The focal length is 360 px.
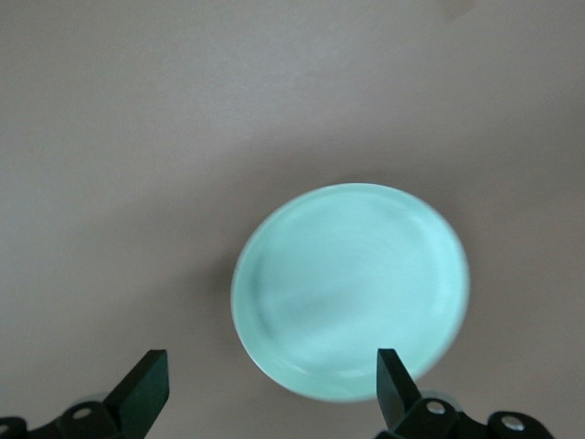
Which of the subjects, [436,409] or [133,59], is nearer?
[436,409]

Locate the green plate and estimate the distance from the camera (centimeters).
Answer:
(349, 291), 30.1 centimeters

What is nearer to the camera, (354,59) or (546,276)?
(354,59)

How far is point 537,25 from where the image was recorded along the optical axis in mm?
256

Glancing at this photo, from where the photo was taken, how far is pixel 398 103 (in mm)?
264

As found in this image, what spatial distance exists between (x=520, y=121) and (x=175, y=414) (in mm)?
390

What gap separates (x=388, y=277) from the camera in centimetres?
30.0

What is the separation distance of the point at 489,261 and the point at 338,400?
0.602ft

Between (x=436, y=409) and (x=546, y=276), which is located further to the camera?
(x=546, y=276)

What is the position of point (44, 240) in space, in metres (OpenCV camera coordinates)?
(-0.196, 0.013, 0.273)

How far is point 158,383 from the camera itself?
14.1 centimetres

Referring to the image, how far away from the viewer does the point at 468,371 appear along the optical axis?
34.0 centimetres

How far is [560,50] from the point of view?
0.26 m

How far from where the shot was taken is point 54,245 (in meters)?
0.28

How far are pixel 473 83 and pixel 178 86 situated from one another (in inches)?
8.55

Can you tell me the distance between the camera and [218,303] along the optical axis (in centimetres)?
29.9

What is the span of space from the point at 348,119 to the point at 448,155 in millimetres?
86

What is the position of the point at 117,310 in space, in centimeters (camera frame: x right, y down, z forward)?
(-14.9, 7.3, 29.5)
